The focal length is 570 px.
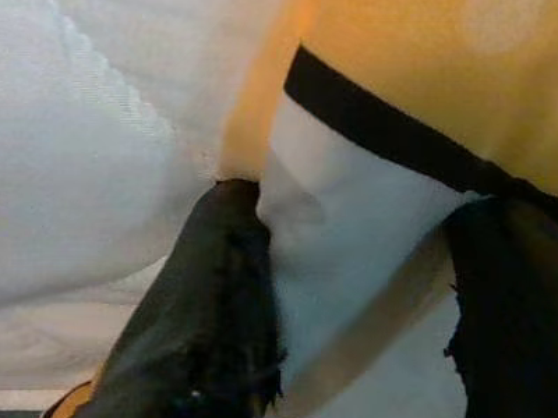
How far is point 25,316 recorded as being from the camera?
5.34 inches

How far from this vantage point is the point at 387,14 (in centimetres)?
6.2

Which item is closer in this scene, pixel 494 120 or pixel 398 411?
pixel 494 120

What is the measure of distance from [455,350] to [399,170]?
0.090 ft

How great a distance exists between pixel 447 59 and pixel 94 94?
1.92 inches

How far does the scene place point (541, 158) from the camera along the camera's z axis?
77 millimetres

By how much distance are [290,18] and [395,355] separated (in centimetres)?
6.3

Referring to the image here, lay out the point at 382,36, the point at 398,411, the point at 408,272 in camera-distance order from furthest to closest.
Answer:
the point at 398,411
the point at 408,272
the point at 382,36

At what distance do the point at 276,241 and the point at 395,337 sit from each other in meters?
0.032

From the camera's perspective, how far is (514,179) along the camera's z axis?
0.079m

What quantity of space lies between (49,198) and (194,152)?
25 millimetres

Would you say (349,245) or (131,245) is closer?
(349,245)

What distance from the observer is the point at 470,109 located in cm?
6.8

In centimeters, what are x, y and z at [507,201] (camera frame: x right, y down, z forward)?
(3.2, -0.1, 7.8)

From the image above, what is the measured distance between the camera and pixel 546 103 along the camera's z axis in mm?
70

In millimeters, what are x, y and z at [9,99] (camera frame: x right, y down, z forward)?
(-37, -15, 80)

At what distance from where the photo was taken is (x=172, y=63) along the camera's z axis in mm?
78

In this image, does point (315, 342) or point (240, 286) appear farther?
point (315, 342)

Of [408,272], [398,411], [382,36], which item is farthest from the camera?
[398,411]

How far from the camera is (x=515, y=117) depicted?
0.070 meters

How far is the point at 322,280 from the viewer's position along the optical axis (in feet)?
0.277

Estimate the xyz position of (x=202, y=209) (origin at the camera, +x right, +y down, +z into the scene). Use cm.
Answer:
(-1.1, 0.0, 8.0)

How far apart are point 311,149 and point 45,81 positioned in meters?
0.038
